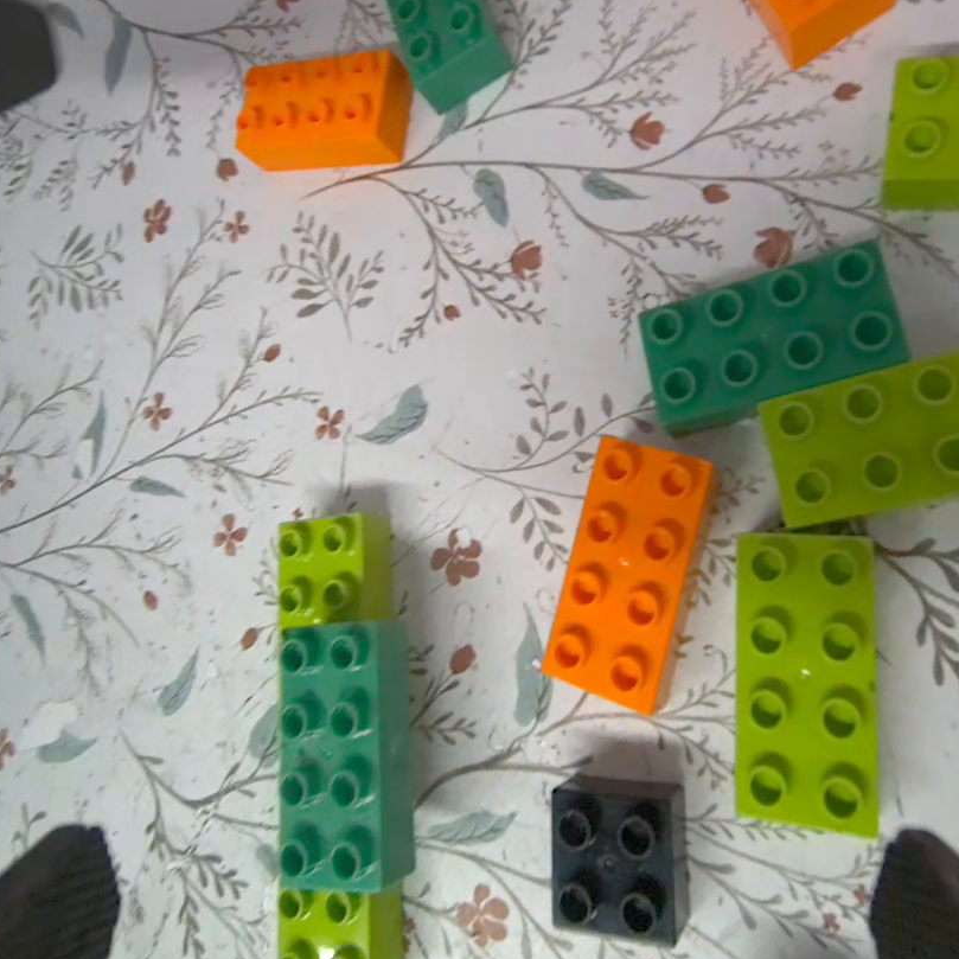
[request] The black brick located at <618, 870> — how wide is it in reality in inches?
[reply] 1.3 inches
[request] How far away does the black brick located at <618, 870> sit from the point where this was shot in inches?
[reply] 7.9 inches
